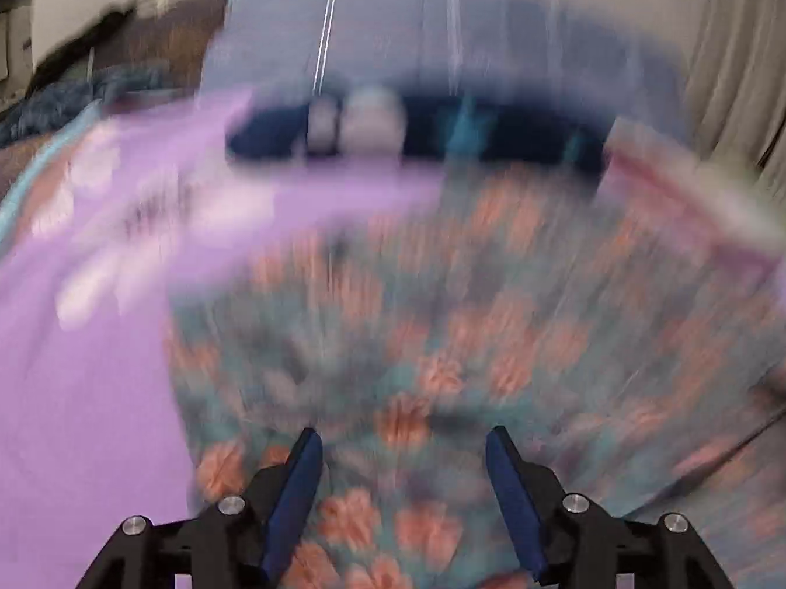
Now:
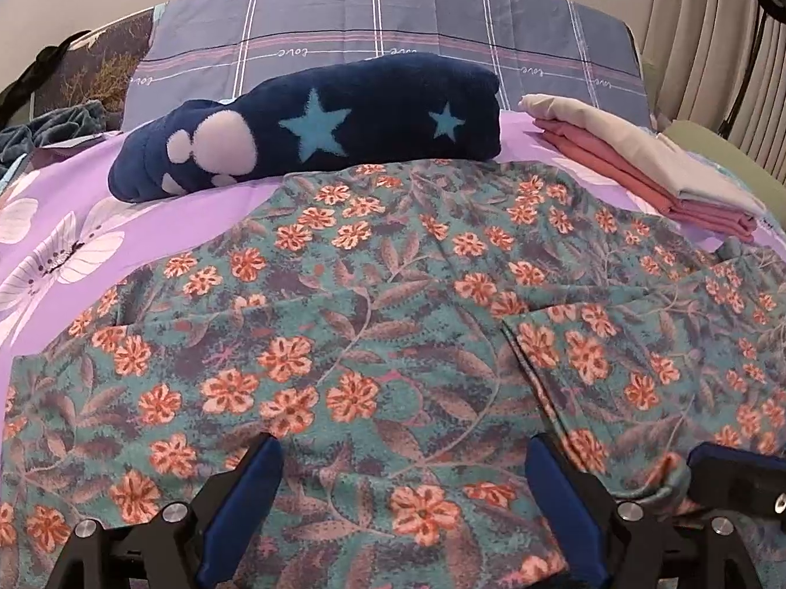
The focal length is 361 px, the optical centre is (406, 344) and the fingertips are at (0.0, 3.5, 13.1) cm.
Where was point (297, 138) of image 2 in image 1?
[448, 131]
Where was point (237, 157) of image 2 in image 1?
[387, 133]
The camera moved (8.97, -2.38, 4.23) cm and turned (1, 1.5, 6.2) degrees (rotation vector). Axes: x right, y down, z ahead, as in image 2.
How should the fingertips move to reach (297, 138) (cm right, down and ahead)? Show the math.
Same point in image 1: (448, 131)
Lens distortion: too large to triangulate
Depth by eye ≈ 22.6 cm
Right of the camera ≈ -8.1 cm
Down from the camera ≈ -15.2 cm
From the fingertips = (right, down, depth) - fingertips = (-8.1, -15.2, 22.6) - (0.0, 3.5, 13.1) = (-8.1, -18.7, 9.5) cm
Between the fingers? no
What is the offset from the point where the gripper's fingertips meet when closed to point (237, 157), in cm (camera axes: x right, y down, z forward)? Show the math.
Same point in image 1: (387, 133)
Lens distortion: too large to triangulate
Depth by eye ≈ 23.3 cm
Right of the camera ≈ -13.3 cm
Down from the camera ≈ -14.7 cm
From the fingertips = (right, down, depth) - fingertips = (-13.3, -14.7, 23.3) - (0.0, 3.5, 13.1) = (-13.3, -18.2, 10.2) cm
Between the fingers? no
